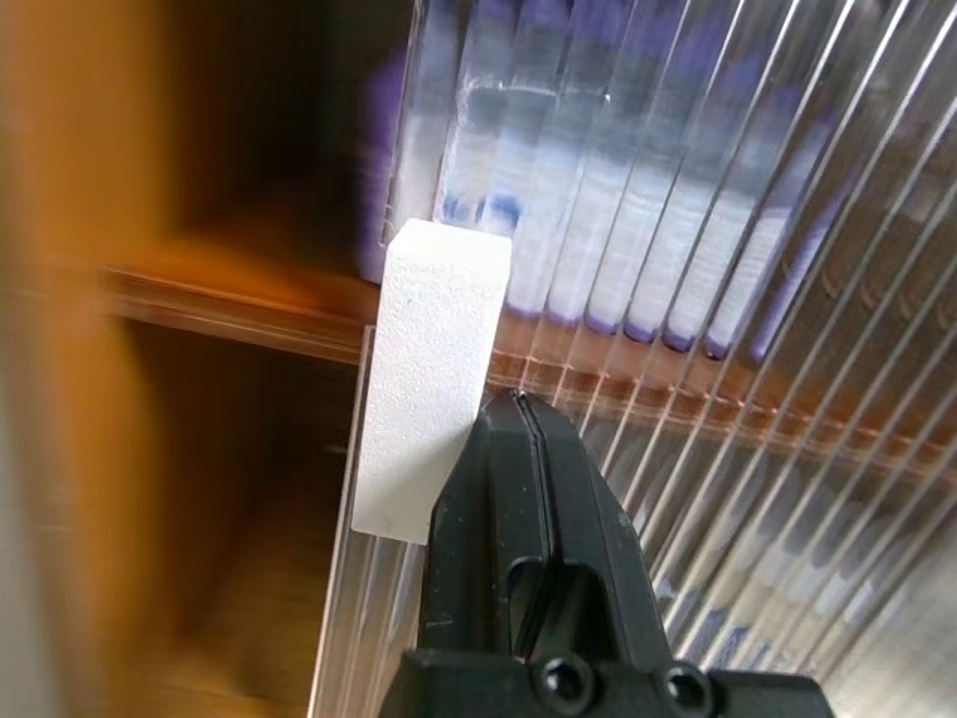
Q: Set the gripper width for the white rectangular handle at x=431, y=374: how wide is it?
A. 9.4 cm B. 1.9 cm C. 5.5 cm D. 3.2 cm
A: B
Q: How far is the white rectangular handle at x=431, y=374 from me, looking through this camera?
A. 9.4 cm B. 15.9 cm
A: A
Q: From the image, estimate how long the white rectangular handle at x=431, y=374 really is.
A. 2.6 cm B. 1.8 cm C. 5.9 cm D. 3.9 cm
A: C
